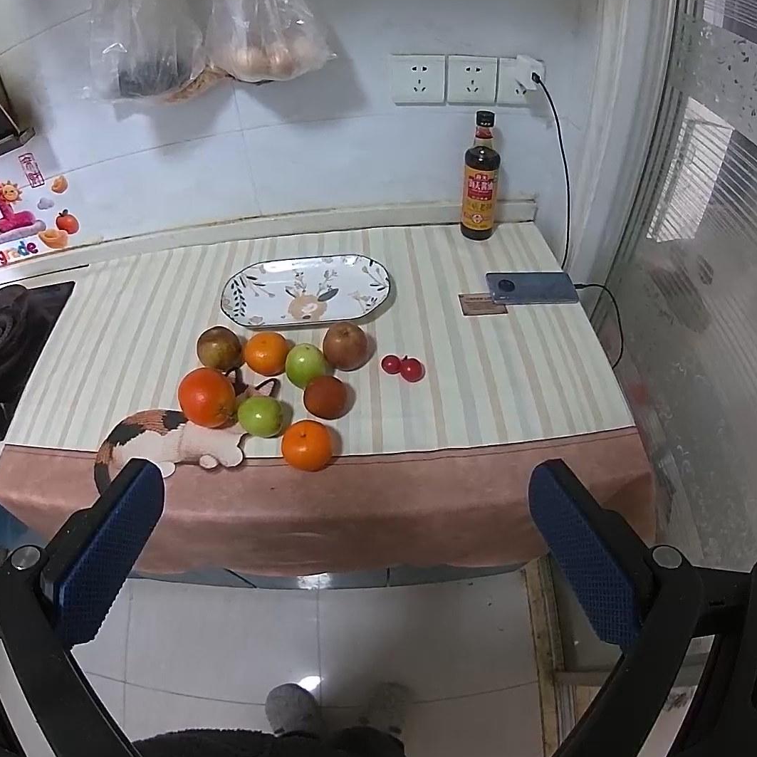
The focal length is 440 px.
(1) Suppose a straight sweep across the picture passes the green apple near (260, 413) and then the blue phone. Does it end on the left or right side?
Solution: Right.
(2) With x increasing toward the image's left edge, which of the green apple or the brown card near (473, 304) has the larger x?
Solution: The green apple.
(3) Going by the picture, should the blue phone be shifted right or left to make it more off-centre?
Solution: Right.
